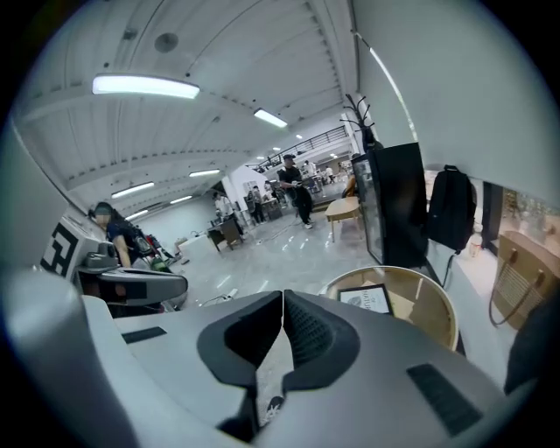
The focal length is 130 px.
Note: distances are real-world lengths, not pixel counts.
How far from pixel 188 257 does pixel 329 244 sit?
4.907 metres

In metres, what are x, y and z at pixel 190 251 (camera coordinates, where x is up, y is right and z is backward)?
(-1.017, -3.270, -4.225)

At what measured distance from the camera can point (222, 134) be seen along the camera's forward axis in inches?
115.58

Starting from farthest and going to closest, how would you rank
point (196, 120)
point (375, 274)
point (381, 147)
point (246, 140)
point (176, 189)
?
point (176, 189) > point (246, 140) > point (196, 120) > point (381, 147) > point (375, 274)

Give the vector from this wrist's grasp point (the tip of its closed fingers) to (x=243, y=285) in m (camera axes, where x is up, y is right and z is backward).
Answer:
(-0.880, -0.546, -1.741)

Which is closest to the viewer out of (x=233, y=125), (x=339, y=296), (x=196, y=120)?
(x=339, y=296)

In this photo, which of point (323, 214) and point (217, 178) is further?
point (217, 178)

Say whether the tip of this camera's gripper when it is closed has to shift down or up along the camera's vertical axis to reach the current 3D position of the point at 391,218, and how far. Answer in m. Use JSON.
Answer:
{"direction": "up", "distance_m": 0.095}

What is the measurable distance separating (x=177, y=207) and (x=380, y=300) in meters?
6.907

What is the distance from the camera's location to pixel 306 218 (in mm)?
3001

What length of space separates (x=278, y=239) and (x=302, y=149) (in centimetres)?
355.6

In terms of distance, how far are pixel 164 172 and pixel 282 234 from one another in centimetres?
415.1

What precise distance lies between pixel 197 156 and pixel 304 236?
3.777 m

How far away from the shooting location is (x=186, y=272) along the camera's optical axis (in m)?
3.307

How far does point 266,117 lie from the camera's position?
2.432m

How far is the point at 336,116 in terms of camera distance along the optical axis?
3563 mm

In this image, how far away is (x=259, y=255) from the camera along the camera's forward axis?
2677 mm

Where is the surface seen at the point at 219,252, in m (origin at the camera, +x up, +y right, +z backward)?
(-0.929, -1.969, -3.990)

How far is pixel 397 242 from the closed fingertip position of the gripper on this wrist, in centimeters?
130.6

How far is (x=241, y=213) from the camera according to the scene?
16.524 ft

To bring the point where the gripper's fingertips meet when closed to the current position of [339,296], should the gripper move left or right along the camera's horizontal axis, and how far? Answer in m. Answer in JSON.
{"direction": "right", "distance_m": 0.264}

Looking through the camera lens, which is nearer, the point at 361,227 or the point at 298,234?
the point at 361,227

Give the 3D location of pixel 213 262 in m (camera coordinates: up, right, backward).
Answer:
(-1.053, -1.818, -3.331)

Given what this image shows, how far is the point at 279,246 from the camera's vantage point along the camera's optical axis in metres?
2.713

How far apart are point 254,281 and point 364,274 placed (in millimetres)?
1582

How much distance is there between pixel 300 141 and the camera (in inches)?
172.91

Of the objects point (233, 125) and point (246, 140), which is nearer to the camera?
point (233, 125)
